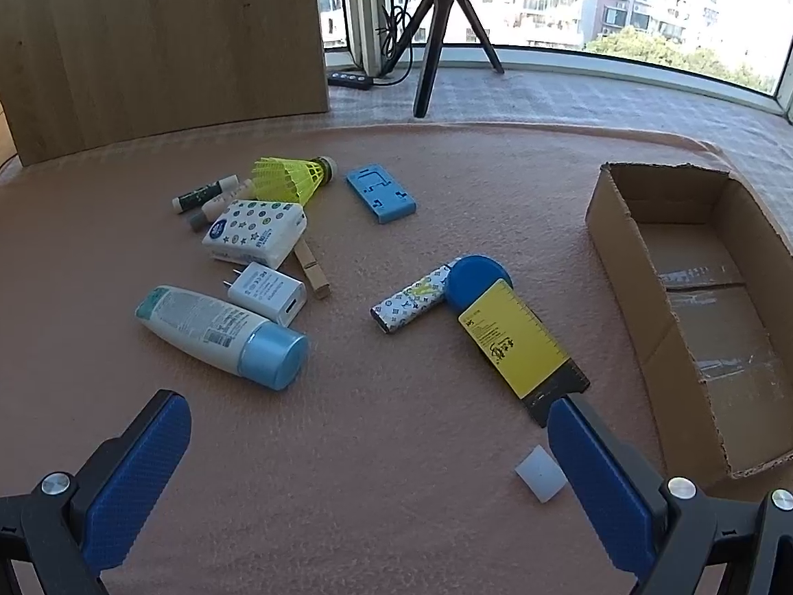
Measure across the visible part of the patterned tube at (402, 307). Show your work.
True size ≈ 5.9 cm
Opposite edges: (377, 323), (446, 282)
Apparent size = √((446 - 377)² + (323 - 282)²) = 80 px
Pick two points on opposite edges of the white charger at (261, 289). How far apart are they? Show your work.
True size ≈ 5.4 cm
Opposite edges: (235, 278), (302, 308)
Apparent size = √((302 - 235)² + (308 - 278)²) = 73 px
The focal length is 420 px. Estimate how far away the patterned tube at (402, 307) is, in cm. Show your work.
Depth = focal length × true size / apparent size = 420 × 5.9 / 80 = 31.0 cm
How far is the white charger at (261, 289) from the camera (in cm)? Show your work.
Depth = focal length × true size / apparent size = 420 × 5.4 / 73 = 31.1 cm
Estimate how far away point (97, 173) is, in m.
0.48
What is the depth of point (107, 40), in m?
0.42
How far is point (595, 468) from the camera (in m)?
0.08
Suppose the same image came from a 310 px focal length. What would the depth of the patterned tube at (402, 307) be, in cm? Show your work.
Depth = focal length × true size / apparent size = 310 × 5.9 / 80 = 22.9 cm
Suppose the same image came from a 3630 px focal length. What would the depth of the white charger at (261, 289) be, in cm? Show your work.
Depth = focal length × true size / apparent size = 3630 × 5.4 / 73 = 268.5 cm
